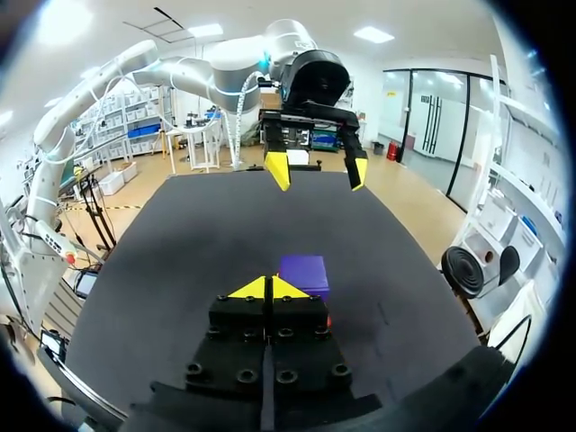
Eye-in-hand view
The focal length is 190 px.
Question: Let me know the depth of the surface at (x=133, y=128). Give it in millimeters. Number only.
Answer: 3325

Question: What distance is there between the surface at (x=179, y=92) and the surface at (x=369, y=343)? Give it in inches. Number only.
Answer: 185.9

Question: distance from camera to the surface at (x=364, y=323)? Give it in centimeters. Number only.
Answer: 20.9

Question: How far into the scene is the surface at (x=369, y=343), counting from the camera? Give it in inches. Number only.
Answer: 7.2

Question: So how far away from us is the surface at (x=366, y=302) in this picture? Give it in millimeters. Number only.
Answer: 239

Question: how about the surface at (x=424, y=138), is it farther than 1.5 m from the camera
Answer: Yes

